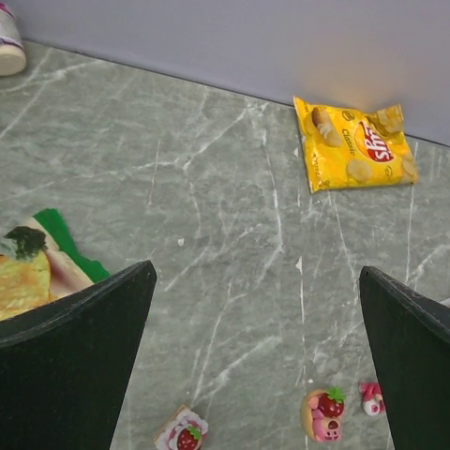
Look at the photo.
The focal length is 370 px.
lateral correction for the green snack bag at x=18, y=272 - Left.
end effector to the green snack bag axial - 10.0 cm.
